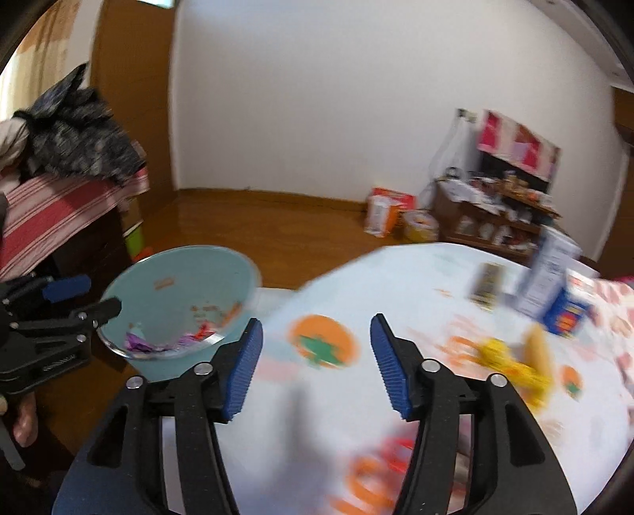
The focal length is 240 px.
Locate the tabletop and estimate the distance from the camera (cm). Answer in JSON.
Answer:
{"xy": [396, 285], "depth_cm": 29.9}

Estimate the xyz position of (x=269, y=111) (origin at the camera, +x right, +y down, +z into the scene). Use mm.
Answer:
(-356, -1200, 1706)

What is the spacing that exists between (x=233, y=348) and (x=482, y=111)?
235.2cm

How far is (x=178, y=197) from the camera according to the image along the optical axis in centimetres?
213.9

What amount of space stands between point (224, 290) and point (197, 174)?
2151mm

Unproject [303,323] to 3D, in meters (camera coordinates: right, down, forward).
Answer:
(-0.010, 0.063, 0.235)

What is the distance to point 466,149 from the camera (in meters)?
1.632

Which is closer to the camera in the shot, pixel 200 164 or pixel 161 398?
pixel 161 398

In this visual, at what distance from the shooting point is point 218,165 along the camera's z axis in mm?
2020

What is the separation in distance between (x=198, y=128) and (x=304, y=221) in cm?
132.6

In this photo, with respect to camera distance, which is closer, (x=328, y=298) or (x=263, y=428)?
(x=263, y=428)

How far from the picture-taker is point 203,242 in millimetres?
1511

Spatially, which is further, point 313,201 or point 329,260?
point 313,201

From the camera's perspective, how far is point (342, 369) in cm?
19.6

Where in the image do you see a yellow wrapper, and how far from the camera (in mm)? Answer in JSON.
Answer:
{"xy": [511, 363], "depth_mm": 173}

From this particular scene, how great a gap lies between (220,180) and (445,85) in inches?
85.17

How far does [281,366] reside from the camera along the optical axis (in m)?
0.192

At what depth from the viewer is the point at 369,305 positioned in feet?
0.873

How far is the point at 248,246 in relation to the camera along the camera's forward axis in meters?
1.516

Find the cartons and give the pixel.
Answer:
[550, 277]
